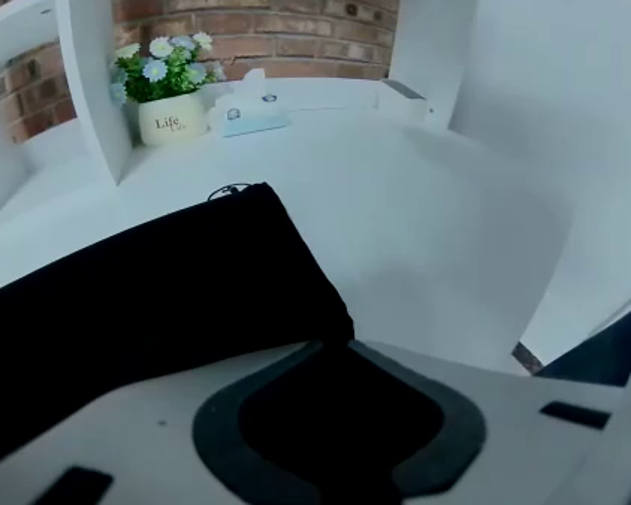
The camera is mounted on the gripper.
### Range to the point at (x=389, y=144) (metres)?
0.367 m

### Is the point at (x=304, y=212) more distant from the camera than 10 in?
no

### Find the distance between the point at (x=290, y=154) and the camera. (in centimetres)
31.2 cm

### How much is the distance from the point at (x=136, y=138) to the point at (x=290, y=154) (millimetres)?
309 mm

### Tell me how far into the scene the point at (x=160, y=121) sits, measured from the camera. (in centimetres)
30.5 cm

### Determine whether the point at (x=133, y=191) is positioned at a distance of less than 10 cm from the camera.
no

